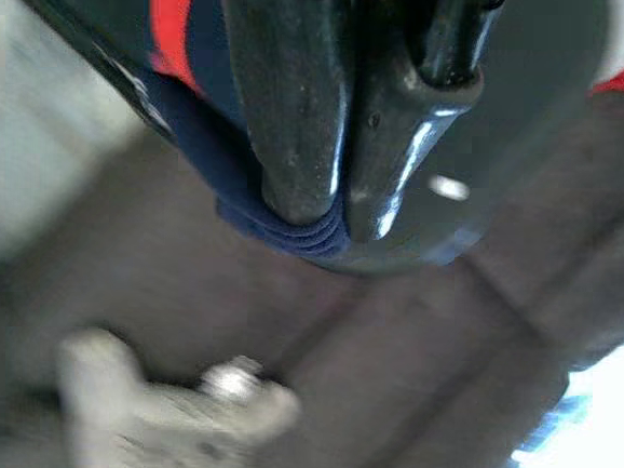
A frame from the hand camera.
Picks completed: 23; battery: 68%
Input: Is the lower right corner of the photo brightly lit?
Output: Yes, it is very bright.
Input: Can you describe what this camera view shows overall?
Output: Dark, shiny gripper fingers reach down from the top of the view, pressed against dark blue fabric with a patch of red nearby. Behind them is a blurry brownish surface with dark lines across it. A pale, blurry object sits at the lower left, and there is a bright area at the lower right.
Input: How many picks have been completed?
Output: 23 picks
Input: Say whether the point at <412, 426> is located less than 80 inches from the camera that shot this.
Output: Yes
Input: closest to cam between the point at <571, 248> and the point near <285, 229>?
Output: point near <285, 229>
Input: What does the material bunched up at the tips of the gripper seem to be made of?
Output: It seems to be made of soft cloth.
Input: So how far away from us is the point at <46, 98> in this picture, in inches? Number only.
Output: 30.7
